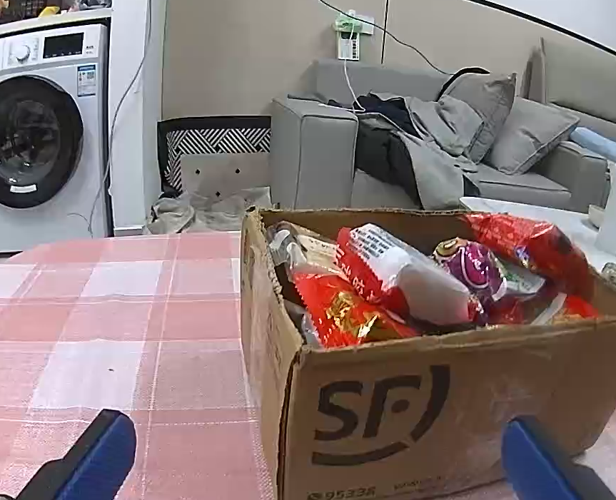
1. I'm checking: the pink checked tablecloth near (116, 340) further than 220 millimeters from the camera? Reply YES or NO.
YES.
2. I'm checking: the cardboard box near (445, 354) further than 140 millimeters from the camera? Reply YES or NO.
YES.
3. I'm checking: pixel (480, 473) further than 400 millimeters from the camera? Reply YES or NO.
NO.
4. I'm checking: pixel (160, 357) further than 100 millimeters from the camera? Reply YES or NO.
YES.
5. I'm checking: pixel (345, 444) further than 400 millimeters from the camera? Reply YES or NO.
NO.
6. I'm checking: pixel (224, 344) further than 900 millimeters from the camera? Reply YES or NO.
NO.
